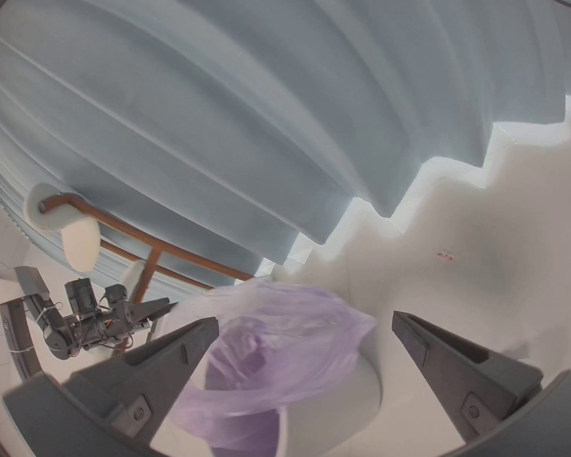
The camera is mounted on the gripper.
Prompt: Please tell me the depth of the surface at 390,104 as seen from the camera. Measure in centimetres. Digits only.
Response: 27.3

Prompt: please estimate depth for the surface at 399,112
Measure in centimetres. Digits only.
Response: 28.1

Prompt: distance from camera to the surface at 383,232, in centimetres? Digits only.
Response: 41.3

Prompt: Looking at this photo, what's the depth of the surface at 358,285, in centimetres? Digits only.
Response: 40.4

Prompt: How much distance separates the camera from the surface at 396,173, in centimetres? Digits only.
Response: 33.0

